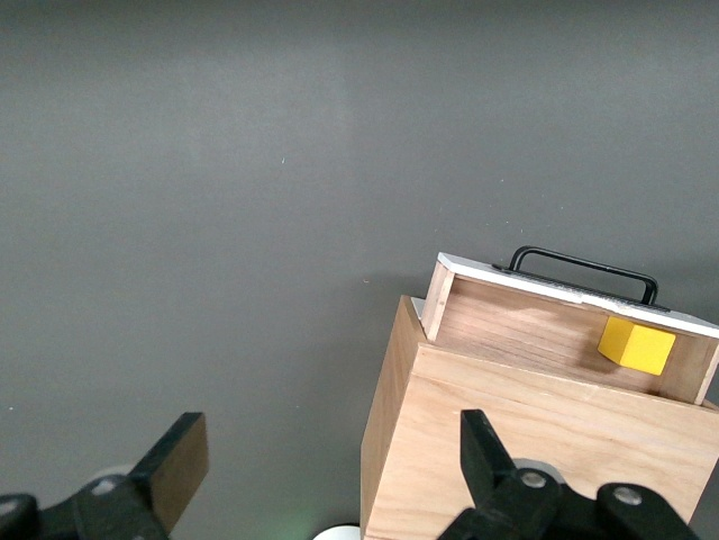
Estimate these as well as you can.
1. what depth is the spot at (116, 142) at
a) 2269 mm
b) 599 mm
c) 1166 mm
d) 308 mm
b
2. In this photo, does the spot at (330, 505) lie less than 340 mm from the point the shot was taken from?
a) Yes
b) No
b
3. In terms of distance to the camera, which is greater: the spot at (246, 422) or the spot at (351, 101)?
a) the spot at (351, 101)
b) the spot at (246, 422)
b
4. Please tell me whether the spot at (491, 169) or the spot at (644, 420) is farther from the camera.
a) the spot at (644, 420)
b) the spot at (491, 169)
b
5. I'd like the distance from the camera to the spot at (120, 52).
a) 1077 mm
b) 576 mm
b
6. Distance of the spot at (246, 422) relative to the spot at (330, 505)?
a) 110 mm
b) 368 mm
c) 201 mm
c
